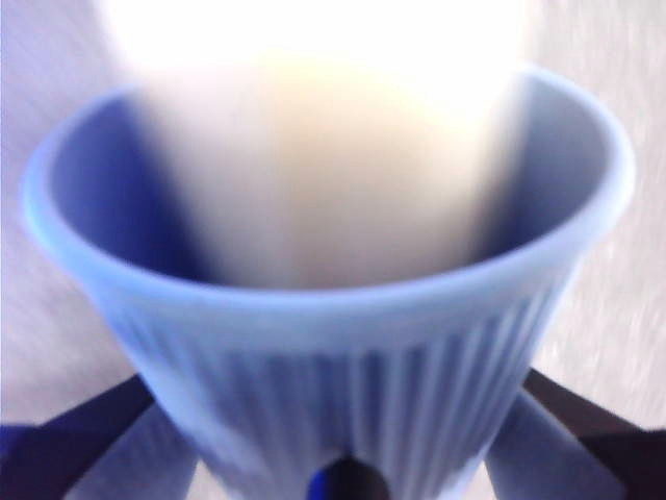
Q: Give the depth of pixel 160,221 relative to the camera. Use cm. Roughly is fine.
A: Approx. 10 centimetres
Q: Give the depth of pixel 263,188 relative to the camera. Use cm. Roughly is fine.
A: Approx. 12 centimetres
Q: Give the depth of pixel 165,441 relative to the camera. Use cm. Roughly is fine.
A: Approx. 8 centimetres
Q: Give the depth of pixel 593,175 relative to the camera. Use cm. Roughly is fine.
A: Approx. 7 centimetres
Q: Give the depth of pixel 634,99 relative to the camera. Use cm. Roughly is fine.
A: Approx. 20 centimetres
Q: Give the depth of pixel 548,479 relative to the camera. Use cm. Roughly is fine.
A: Approx. 7 centimetres
